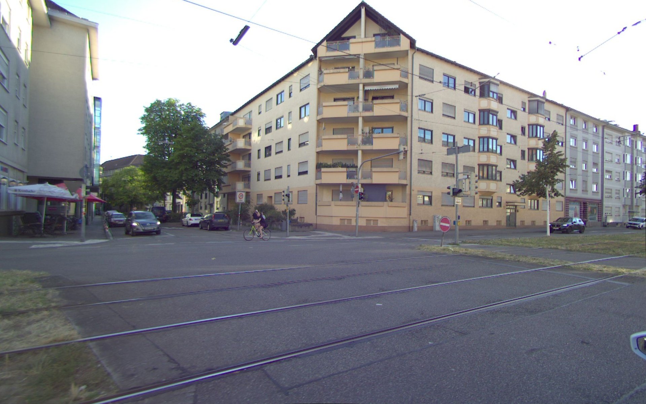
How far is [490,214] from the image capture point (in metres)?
36.1

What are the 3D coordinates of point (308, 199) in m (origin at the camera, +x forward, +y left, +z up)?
(31.80, 1.61, 0.49)

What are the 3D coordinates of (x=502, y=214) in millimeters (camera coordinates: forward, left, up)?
(37447, -20062, -1092)

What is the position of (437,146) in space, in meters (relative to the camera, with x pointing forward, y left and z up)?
(31.48, -10.64, 5.26)

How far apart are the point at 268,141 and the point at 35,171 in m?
21.6

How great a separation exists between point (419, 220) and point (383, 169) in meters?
6.21

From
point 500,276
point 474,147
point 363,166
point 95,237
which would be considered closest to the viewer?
point 500,276

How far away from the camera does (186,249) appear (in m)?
12.3

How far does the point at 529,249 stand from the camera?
1329 cm

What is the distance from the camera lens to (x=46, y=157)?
25.1 metres

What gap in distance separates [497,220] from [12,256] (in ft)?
130

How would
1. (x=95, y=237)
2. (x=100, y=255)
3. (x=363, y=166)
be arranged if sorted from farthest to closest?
(x=363, y=166) → (x=95, y=237) → (x=100, y=255)

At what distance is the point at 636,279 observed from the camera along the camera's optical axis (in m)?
7.57

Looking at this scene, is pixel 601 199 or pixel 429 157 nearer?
pixel 429 157

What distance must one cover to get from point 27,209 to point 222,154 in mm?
18689

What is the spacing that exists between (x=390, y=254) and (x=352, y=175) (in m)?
17.7

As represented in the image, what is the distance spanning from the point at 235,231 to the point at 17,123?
1486 centimetres

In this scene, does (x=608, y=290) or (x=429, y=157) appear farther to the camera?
(x=429, y=157)

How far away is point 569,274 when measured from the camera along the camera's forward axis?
315 inches

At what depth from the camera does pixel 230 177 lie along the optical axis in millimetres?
47928

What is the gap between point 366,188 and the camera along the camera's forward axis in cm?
2842

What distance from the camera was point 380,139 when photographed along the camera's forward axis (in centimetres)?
2792
